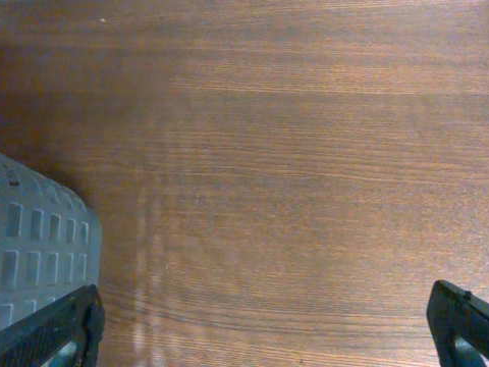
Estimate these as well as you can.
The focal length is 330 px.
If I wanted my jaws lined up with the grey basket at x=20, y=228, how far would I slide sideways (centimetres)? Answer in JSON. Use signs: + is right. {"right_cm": -18.4}
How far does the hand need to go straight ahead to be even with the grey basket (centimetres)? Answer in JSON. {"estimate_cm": 13.3}
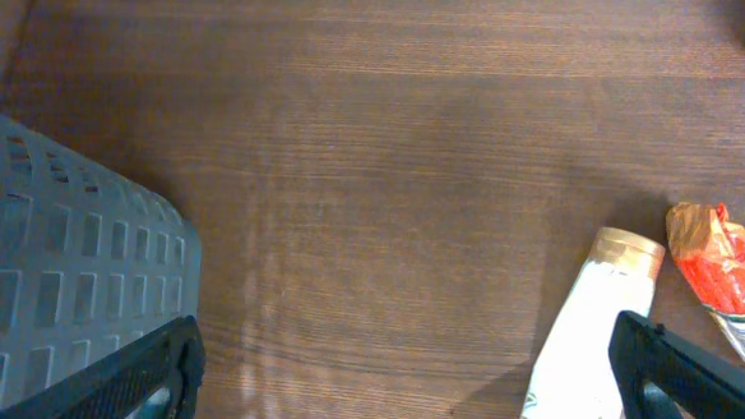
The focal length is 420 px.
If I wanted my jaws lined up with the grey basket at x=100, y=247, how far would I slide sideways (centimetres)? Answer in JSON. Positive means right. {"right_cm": -18.4}
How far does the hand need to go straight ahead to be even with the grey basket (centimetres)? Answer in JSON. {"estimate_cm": 13.3}
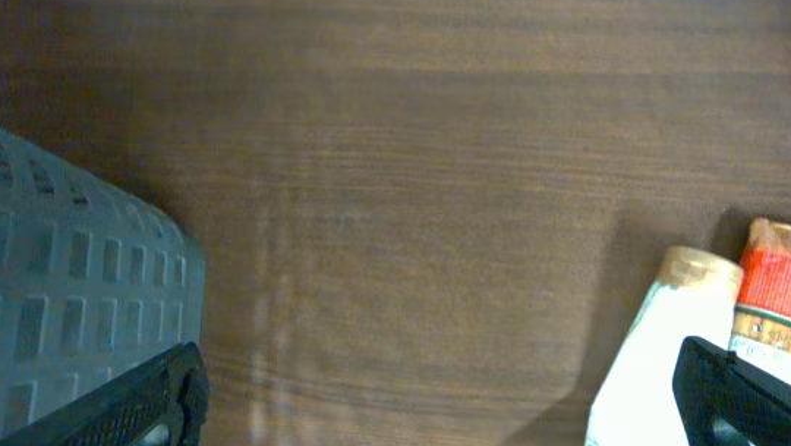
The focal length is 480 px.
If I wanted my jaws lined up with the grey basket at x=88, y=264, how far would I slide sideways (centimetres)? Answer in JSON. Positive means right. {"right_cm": -18.7}
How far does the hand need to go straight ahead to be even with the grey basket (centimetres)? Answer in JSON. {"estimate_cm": 13.7}
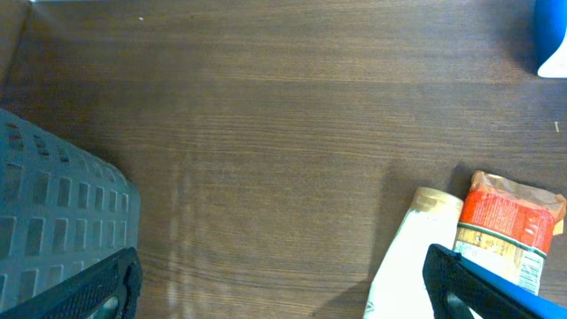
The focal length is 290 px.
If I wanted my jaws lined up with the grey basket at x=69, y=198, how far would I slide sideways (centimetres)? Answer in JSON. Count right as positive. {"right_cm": -18.3}
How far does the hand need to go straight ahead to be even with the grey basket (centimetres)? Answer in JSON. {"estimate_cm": 13.3}
